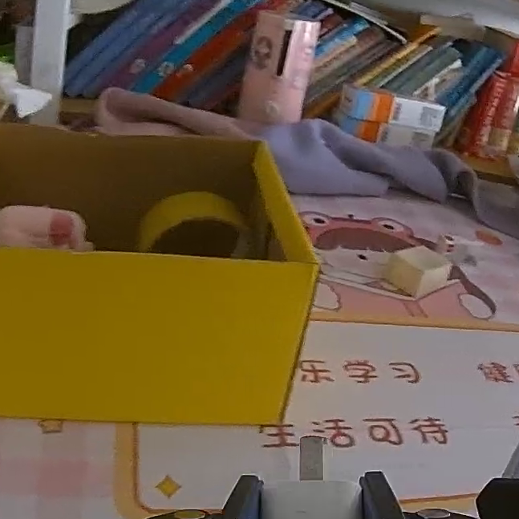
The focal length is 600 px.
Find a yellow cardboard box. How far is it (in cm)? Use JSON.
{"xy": [99, 336], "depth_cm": 30.6}
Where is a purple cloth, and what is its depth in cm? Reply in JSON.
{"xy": [356, 160], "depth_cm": 73.7}
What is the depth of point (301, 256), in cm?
33.0
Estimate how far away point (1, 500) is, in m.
0.28
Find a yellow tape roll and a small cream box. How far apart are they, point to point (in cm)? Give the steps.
Yellow tape roll: at (192, 220), depth ≈ 42.1 cm
Small cream box: at (420, 272), depth ≈ 54.9 cm
Offset in the image plane ≈ 18.8 cm
Depth offset = 54.9 - 42.1 = 12.8 cm
Total distance = sqrt(offset in the image plane^2 + depth offset^2) = sqrt(18.8^2 + 12.8^2) = 22.7 cm
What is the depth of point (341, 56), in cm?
78.8
